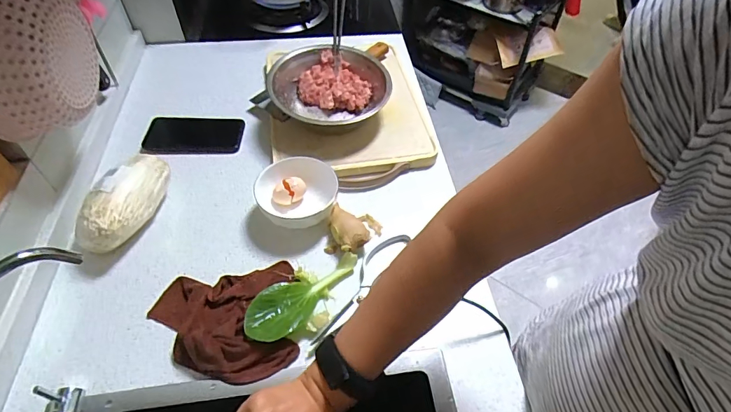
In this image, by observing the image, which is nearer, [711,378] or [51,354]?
[711,378]

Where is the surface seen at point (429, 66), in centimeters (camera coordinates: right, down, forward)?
(31.7, -68.7, 209.7)

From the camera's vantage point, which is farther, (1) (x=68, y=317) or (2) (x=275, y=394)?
(1) (x=68, y=317)

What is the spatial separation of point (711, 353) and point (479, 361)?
0.292 meters

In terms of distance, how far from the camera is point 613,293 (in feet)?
1.318

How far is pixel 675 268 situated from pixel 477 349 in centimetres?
29.2

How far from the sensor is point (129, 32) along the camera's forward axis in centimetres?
95.9

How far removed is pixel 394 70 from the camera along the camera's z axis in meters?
0.890

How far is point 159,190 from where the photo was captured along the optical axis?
642mm

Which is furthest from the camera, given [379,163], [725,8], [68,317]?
[379,163]

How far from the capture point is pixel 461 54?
7.091 feet

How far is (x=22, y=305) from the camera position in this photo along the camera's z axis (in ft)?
1.743

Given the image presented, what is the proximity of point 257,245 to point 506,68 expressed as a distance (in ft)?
5.531

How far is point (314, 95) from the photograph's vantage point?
78.1cm

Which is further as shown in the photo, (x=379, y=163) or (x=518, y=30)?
(x=518, y=30)

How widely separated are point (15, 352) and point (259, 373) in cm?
29.3

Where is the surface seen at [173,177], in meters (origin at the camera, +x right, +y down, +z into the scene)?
(-0.319, -0.047, 0.706)

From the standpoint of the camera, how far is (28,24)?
48.4cm

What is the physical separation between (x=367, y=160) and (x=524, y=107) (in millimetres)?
1699

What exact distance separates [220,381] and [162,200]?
0.311 metres

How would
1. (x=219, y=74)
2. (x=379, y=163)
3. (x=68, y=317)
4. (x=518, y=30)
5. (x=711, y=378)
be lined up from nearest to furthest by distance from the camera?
(x=711, y=378) → (x=68, y=317) → (x=379, y=163) → (x=219, y=74) → (x=518, y=30)

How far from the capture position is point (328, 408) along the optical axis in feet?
1.273

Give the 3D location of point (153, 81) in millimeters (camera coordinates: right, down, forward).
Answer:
(-489, -287, 979)
